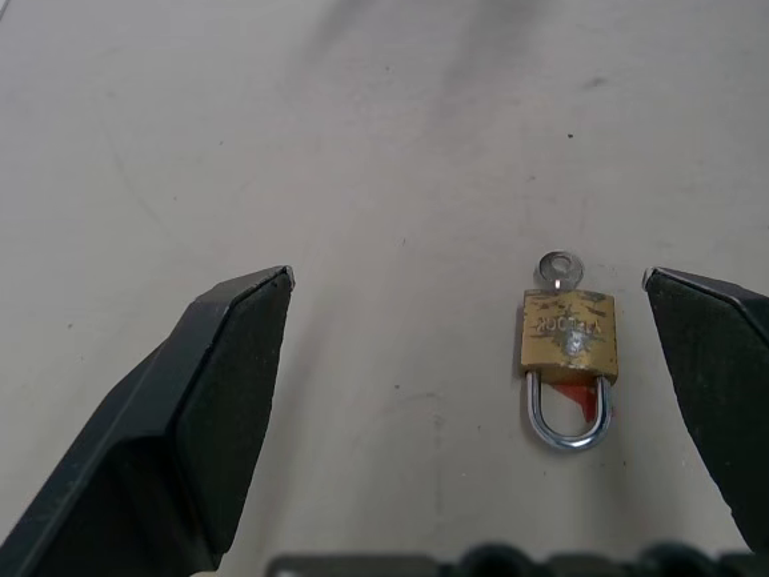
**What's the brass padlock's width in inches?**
My estimate is 0.9 inches.

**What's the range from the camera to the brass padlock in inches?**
Roughly 5.1 inches from the viewpoint.

